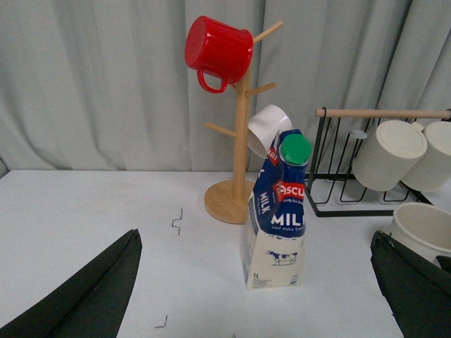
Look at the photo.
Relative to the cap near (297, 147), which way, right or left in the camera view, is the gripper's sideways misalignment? Left
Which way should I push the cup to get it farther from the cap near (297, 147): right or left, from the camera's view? Left
